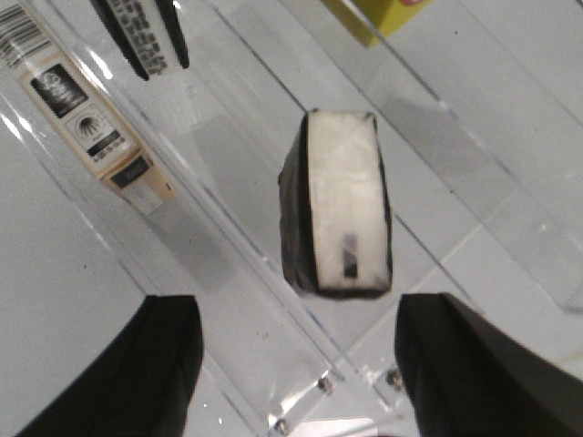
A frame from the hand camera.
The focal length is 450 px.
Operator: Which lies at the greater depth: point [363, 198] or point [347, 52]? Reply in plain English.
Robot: My answer is point [347, 52].
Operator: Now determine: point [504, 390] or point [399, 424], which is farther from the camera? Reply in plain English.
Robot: The farther one is point [399, 424].
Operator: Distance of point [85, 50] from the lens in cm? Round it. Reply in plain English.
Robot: About 29 centimeters.
